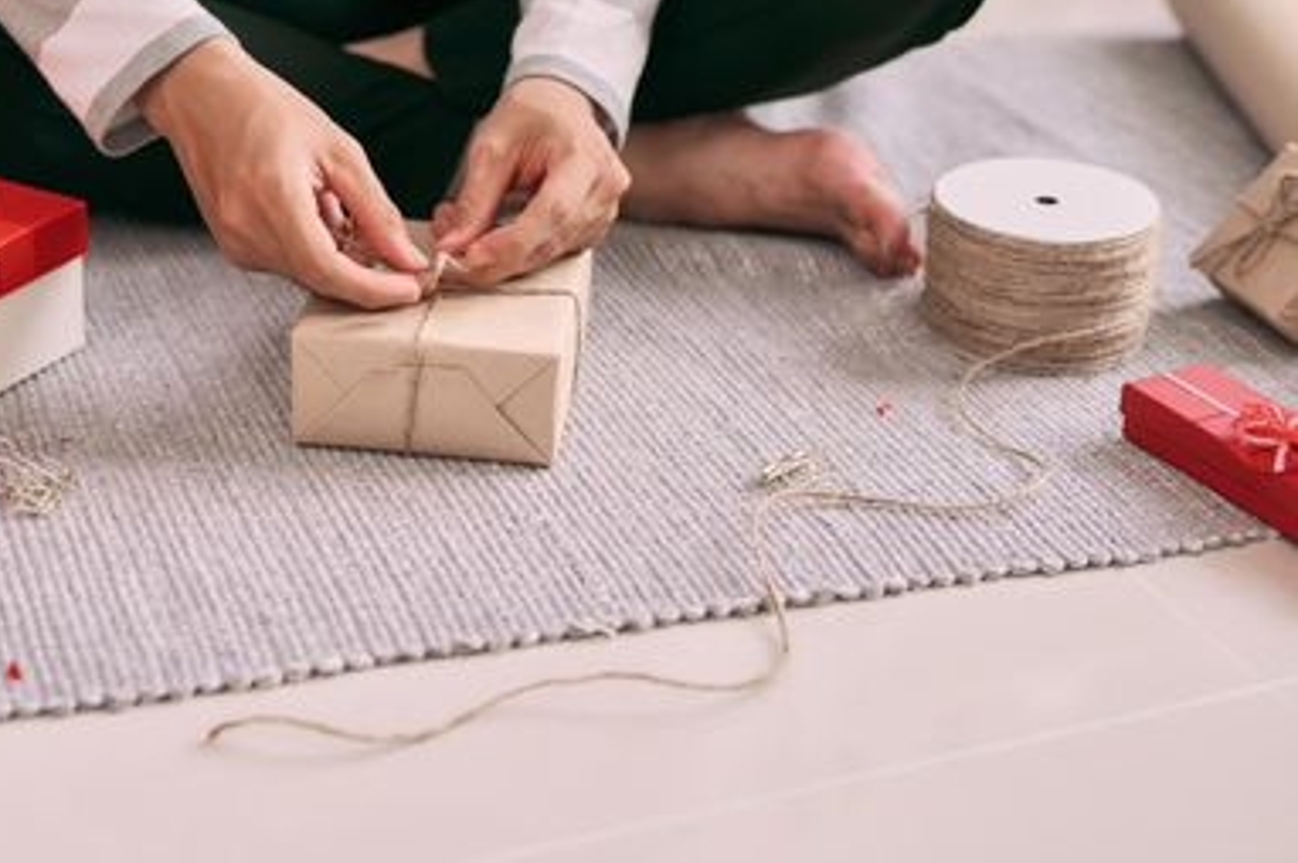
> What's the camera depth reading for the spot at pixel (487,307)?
1.75 meters
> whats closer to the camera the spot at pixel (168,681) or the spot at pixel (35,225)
the spot at pixel (168,681)
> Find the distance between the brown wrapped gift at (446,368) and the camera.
1.72 meters
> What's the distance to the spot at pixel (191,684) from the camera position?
1.58 meters
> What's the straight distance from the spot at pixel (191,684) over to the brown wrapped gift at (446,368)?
0.24 meters
